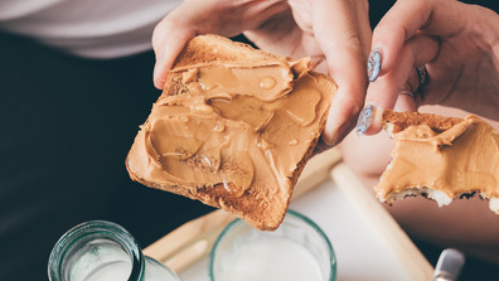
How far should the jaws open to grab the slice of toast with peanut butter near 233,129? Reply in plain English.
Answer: Roughly 111 mm.
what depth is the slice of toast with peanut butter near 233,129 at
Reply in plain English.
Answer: Its depth is about 369 mm.
